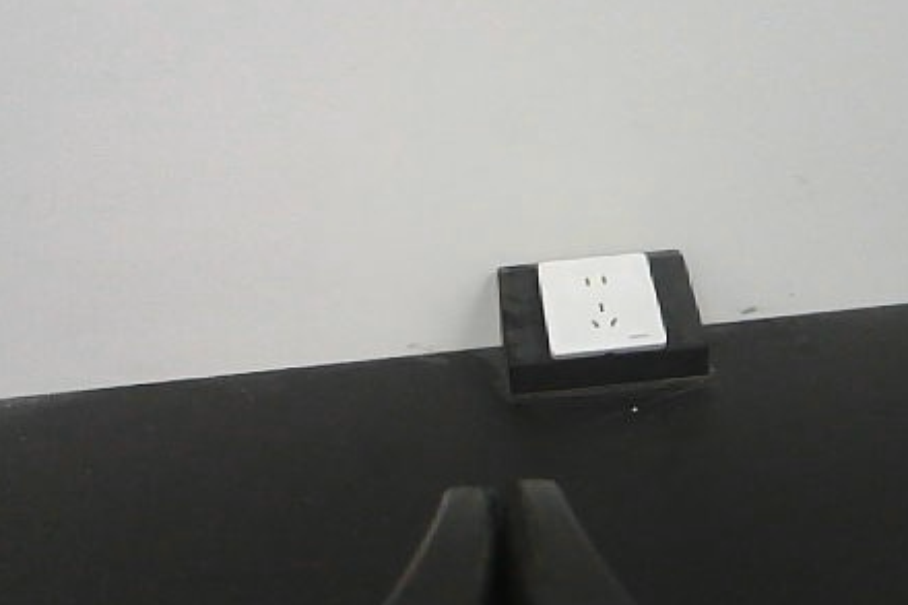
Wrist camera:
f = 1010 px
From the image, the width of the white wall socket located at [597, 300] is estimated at 85 millimetres.
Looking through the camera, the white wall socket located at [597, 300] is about 759 millimetres away.
